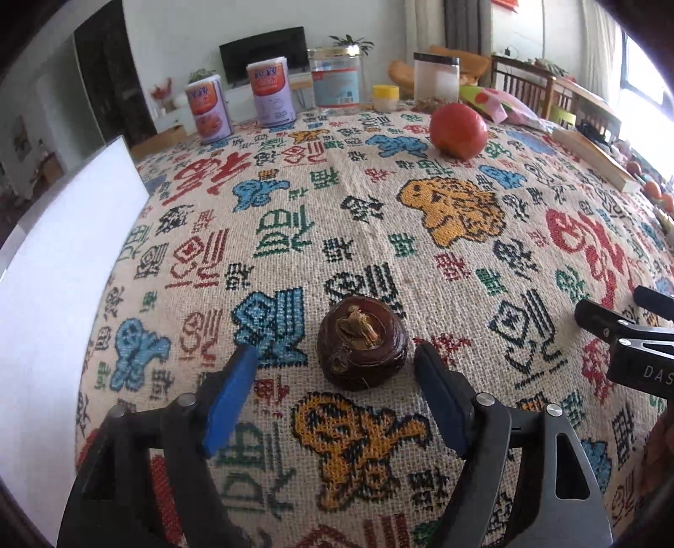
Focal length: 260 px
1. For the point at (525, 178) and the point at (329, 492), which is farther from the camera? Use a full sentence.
Depth comparison of the point at (525, 178) and the point at (329, 492): the farther is the point at (525, 178).
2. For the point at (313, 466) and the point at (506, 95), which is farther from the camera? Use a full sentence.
Depth comparison of the point at (313, 466) and the point at (506, 95): the farther is the point at (506, 95).
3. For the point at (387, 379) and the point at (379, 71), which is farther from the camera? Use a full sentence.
Depth comparison of the point at (387, 379) and the point at (379, 71): the farther is the point at (379, 71).
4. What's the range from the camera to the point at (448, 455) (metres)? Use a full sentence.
The distance from the camera to the point at (448, 455) comes out to 0.086 m.
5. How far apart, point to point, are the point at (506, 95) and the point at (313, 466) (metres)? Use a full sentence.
Measured point to point, the point at (506, 95) and the point at (313, 466) are 0.621 m apart.
